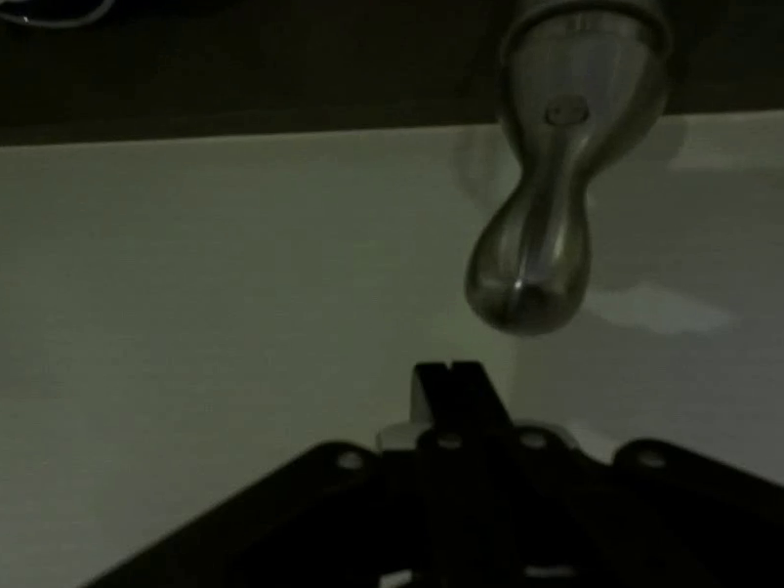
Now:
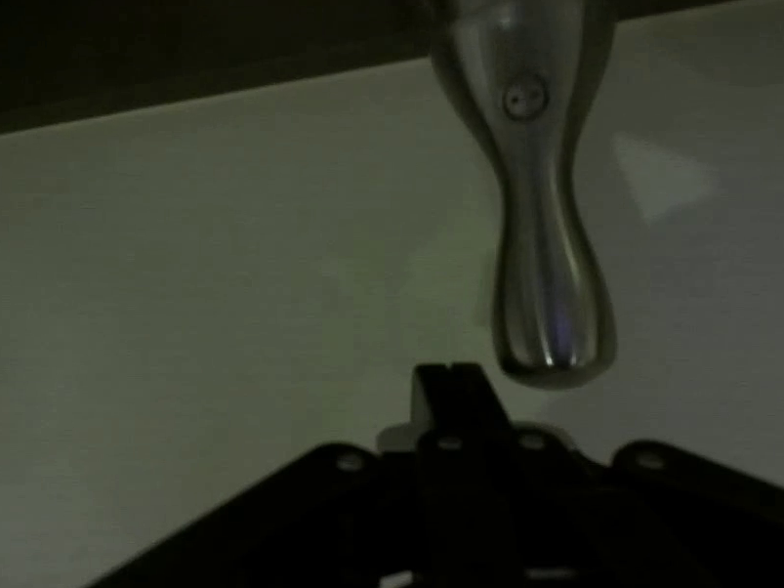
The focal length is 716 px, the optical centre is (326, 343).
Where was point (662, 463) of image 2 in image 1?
on the gripper
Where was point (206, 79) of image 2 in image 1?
[285, 119]
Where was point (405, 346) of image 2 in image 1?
hidden
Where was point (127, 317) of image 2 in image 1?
[172, 324]
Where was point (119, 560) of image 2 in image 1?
[123, 555]
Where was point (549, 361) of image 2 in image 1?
moved
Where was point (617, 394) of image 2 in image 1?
hidden
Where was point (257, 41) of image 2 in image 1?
[337, 92]
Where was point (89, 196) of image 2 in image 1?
[157, 210]
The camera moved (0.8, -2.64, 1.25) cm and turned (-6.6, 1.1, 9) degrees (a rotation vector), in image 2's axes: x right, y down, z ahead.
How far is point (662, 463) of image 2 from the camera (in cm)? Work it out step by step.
In image 1: it moves with the camera, so can't triangulate
Depth by eye ~ 11.8 cm
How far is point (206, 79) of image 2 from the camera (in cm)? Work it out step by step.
In image 1: (285, 119)
Lens distortion: small
Corrected for the turn = (285, 119) rotated by (6.6, -1.1, -9) degrees = (226, 35)
Disparity in y = 35 - 79 = -44 px
Pixels from centre = 35 - 343 = -308 px
Depth = (focal length * move down - pixels from centre * move ahead) / disparity = (716 * (-2.64) - (-308) * 1.25) / (-44) = (-1890.24 - (-385)) / (-44) = -1505.24 / (-44) = 34.2 cm
